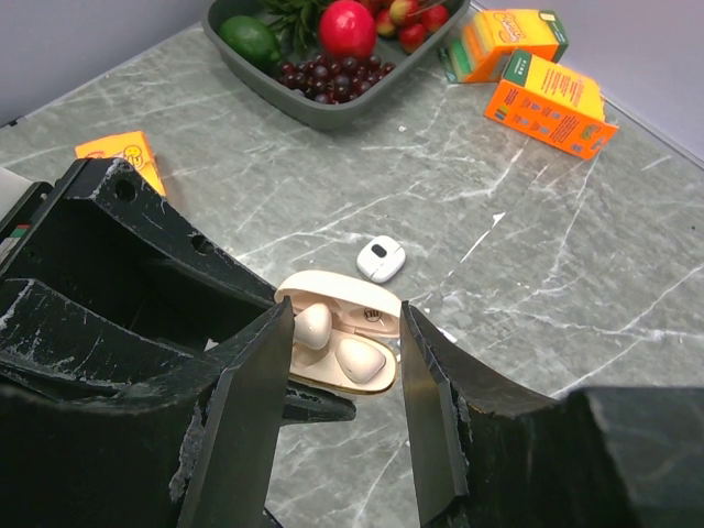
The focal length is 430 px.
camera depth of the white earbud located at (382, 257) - 48.4 centimeters.
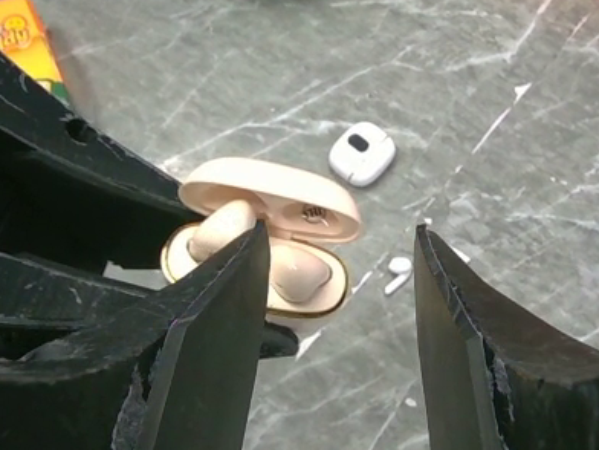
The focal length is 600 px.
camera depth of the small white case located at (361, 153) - 48.6 centimeters.
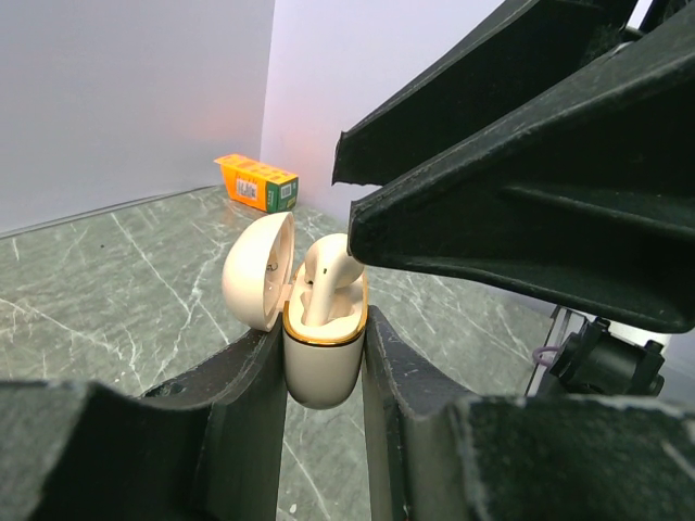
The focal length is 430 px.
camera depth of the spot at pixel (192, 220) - 76.3 centimeters.
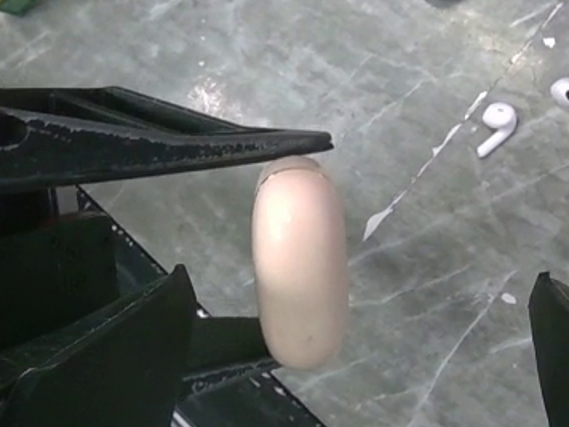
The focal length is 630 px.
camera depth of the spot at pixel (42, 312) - 19.4 centimeters.
